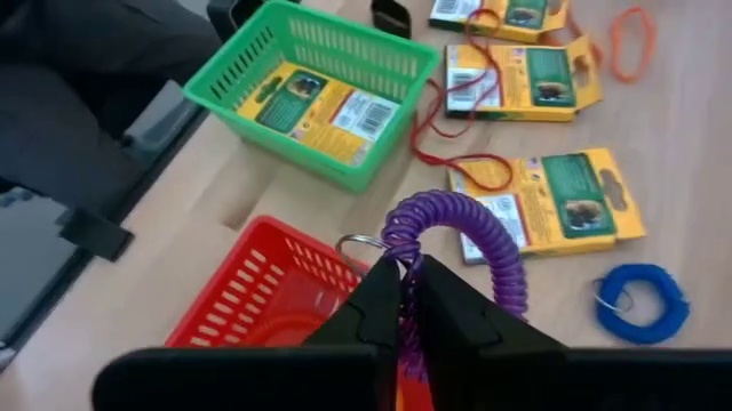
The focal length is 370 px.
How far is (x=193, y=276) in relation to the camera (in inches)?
10.19

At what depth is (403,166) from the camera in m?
0.282

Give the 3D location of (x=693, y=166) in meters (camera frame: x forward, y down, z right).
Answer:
(0.259, -0.029, 0.231)

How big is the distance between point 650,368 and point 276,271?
0.724 ft

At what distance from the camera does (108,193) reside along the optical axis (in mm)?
585

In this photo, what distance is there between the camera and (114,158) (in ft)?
1.931

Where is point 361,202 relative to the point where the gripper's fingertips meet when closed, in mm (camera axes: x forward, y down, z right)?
(162, -22, -15)

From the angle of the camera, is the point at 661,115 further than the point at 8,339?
Yes

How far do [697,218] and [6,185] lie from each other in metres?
0.883

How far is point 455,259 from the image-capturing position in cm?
24.6

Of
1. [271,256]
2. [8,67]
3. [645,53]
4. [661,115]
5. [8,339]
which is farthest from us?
[8,67]

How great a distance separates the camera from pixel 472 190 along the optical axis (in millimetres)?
254

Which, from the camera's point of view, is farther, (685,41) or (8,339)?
(685,41)

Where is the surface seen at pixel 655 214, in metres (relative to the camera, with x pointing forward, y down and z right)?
(0.246, 0.005, 0.194)

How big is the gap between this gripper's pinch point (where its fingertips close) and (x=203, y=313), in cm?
13.6

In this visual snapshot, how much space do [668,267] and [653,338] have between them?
5.0 cm

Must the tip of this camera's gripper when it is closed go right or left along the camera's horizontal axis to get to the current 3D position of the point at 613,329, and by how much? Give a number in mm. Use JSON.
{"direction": "right", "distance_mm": 132}

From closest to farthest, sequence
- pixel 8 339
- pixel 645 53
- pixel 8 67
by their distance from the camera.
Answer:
pixel 8 339, pixel 645 53, pixel 8 67

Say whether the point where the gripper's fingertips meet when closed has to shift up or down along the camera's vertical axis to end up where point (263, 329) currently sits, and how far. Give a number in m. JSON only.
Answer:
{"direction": "down", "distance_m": 0.059}

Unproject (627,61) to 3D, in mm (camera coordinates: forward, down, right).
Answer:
(305, -123, 217)

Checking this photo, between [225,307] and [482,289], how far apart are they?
0.156 m

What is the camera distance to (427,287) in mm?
84

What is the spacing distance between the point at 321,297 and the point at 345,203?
0.232 ft

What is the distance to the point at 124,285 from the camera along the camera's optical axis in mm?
261

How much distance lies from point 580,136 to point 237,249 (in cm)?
25.7

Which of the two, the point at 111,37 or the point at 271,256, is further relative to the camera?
the point at 111,37

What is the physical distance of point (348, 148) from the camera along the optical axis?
0.278 m
